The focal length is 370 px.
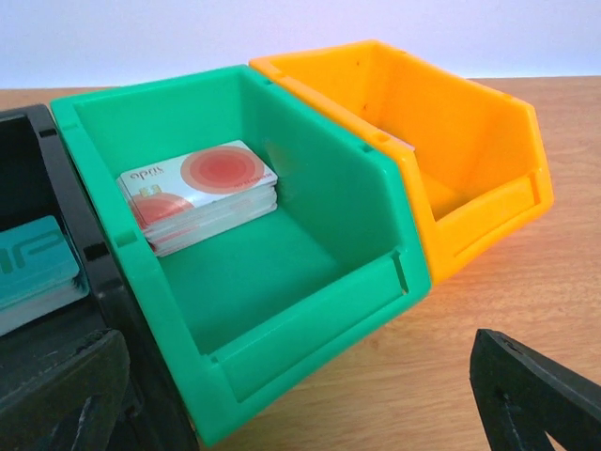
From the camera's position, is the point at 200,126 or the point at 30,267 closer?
the point at 30,267

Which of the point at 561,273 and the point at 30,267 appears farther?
the point at 561,273

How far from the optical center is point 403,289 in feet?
0.559

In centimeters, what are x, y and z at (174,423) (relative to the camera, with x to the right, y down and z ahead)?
(-3.9, 6.4, 11.7)

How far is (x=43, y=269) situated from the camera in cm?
18.4

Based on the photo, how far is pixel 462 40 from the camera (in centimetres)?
45.3

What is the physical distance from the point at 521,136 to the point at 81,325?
10.68 inches

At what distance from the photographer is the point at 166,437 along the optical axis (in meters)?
0.116

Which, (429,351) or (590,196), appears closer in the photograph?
(429,351)

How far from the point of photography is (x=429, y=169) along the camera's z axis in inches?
11.32

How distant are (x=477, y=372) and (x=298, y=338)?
0.069 m

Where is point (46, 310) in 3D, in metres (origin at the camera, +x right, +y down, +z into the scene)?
(-0.126, 0.044, 0.183)

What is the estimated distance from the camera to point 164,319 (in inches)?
4.57

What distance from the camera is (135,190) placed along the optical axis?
0.219m

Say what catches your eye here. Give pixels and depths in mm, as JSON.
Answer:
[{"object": "yellow bin", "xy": [451, 160], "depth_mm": 270}, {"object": "green bin", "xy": [283, 283], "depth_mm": 208}, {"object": "teal card", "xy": [33, 268], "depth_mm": 183}]

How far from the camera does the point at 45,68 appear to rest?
1.306ft

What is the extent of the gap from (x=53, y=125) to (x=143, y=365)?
0.131m

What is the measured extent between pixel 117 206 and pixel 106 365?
6.8 centimetres
